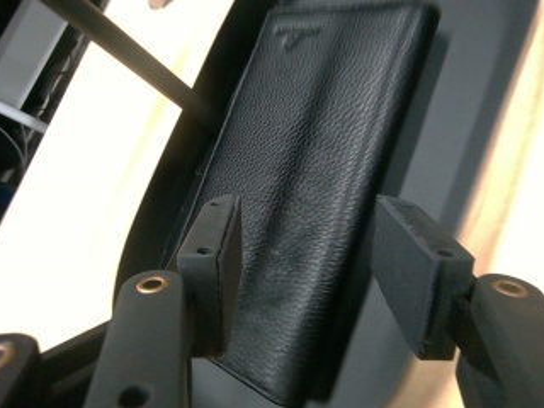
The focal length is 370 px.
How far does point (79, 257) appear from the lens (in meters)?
0.269

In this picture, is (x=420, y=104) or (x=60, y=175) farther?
(x=60, y=175)

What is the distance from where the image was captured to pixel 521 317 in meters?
0.062

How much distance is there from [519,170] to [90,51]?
371mm

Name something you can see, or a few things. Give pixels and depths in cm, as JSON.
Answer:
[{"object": "black oval tray", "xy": [463, 128], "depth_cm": 16.2}, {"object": "black leather wallet", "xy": [320, 128], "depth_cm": 17.7}]

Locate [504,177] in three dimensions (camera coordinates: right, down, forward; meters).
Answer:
(0.096, -0.011, 0.152)

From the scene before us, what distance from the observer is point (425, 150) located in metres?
0.167

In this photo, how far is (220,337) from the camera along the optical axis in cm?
7.8

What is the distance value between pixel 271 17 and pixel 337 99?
7.8 centimetres

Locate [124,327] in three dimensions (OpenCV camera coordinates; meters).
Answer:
(-0.024, 0.020, 0.060)

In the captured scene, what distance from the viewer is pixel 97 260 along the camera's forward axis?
0.258 m

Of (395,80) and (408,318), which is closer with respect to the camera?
(408,318)

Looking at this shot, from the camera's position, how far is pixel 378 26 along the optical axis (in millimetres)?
178

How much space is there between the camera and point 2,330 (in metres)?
0.285

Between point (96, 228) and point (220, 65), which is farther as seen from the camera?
point (96, 228)

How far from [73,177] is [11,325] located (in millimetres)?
123

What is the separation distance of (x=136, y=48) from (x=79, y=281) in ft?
0.574

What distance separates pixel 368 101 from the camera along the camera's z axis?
169mm
